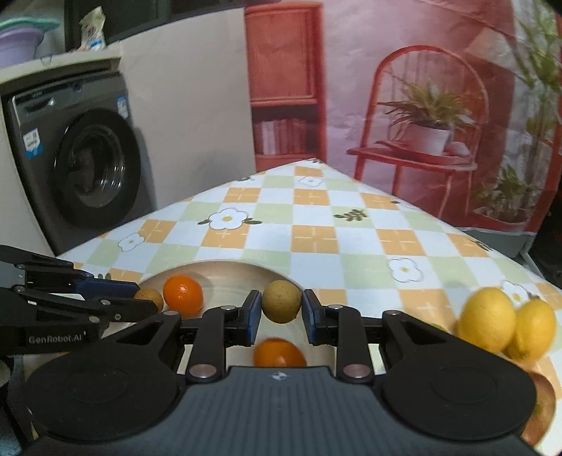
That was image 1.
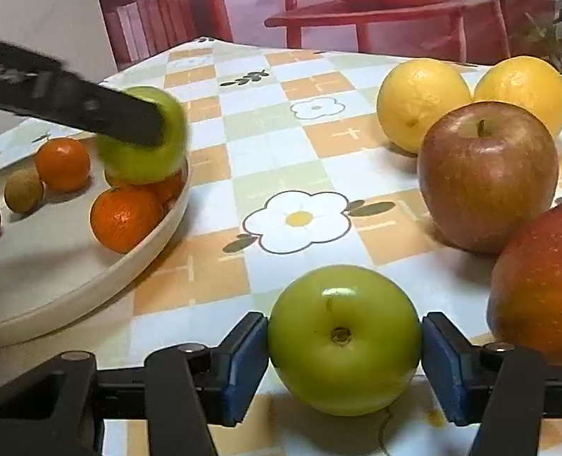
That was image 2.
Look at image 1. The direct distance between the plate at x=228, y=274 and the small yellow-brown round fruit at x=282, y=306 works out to 4.7 inches.
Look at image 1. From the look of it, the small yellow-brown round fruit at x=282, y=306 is 5.3 inches from the camera.
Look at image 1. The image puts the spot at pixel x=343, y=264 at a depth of 11.0 inches.
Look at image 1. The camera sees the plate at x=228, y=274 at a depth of 9.6 inches.
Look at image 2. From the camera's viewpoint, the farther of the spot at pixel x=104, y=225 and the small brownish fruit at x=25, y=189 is the small brownish fruit at x=25, y=189.
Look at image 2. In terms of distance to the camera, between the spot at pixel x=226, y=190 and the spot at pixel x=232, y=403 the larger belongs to the spot at pixel x=226, y=190.
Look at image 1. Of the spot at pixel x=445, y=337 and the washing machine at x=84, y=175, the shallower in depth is the spot at pixel x=445, y=337.
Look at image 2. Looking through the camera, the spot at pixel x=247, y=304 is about 8.8 inches away.
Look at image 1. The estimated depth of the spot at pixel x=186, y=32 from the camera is 31.5 inches.
